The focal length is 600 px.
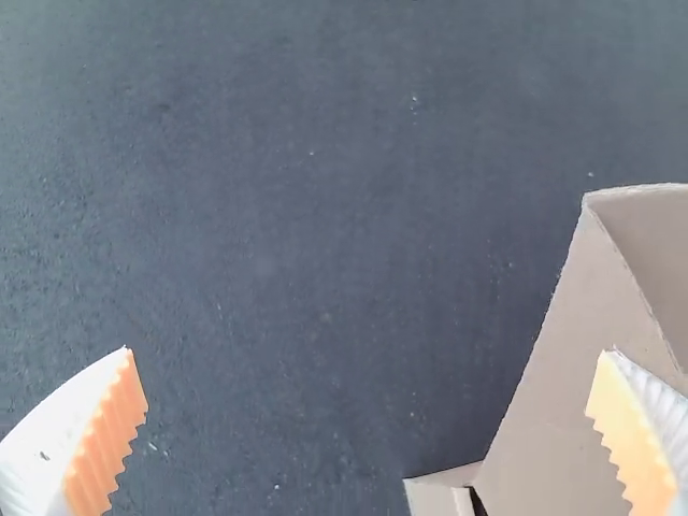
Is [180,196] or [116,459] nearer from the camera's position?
[116,459]

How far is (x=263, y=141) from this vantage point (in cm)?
32.4

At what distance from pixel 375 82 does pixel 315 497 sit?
0.792 feet

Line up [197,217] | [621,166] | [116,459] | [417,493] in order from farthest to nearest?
1. [621,166]
2. [197,217]
3. [417,493]
4. [116,459]

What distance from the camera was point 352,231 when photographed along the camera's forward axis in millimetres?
313

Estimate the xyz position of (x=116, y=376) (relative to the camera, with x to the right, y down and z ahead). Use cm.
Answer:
(-5.4, 2.3, 11.4)

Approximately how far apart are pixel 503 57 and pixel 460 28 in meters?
0.036

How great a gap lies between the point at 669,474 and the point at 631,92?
0.373 metres

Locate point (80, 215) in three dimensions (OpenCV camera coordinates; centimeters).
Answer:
(-16.1, -3.0, 29.1)

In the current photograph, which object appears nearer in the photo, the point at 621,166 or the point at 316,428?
the point at 316,428

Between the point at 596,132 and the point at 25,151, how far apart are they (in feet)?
1.219

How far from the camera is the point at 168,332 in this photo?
27.9 cm

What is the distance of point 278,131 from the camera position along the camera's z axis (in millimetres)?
327

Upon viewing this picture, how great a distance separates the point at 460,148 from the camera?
0.342 m

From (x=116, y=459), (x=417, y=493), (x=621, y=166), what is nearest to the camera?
(x=116, y=459)

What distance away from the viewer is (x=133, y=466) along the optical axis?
0.253m

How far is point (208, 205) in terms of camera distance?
30.5 centimetres

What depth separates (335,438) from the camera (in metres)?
0.276

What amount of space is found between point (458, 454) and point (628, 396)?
0.615ft

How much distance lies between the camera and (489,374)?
299mm

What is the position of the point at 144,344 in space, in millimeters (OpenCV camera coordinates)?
(-113, 38, 275)

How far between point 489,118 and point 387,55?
77mm
